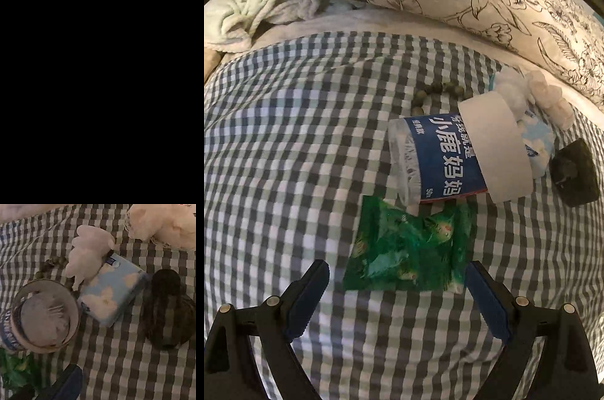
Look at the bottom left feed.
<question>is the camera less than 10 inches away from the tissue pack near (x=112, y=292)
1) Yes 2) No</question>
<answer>1</answer>
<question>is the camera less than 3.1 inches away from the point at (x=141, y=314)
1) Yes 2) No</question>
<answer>2</answer>
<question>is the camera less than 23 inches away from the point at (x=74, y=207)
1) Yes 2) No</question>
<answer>1</answer>
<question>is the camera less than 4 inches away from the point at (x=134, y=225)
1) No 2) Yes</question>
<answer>1</answer>
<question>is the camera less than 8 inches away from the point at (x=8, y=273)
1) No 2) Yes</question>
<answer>1</answer>
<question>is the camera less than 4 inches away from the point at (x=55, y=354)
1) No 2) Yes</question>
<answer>1</answer>
